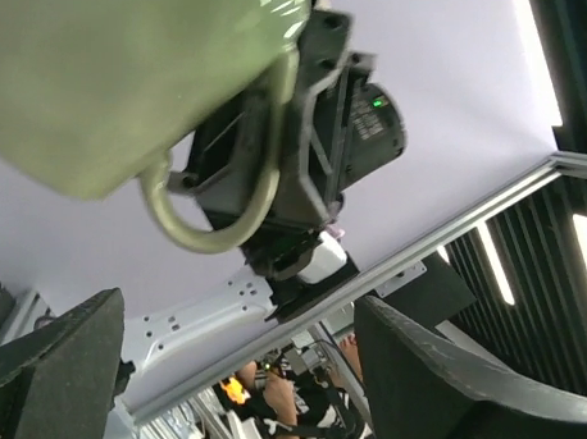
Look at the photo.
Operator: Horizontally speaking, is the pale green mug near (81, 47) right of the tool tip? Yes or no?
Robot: no
